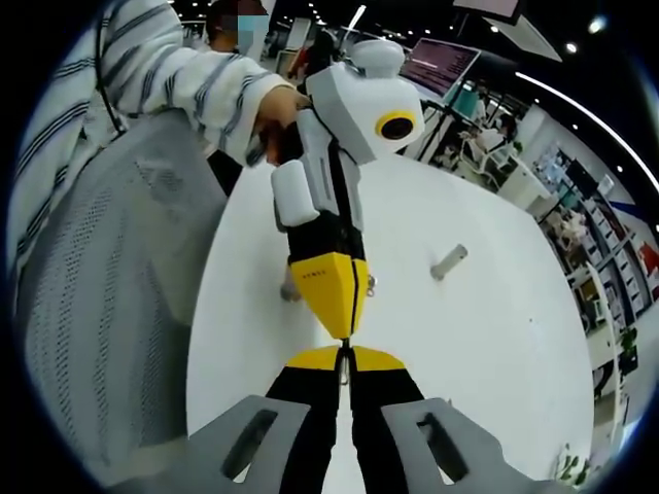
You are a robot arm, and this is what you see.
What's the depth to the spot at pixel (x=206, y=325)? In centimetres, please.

17.9cm

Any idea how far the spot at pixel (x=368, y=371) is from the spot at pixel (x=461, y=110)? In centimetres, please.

197.2cm

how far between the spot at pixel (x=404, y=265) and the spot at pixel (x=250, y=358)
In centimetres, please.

23.1cm

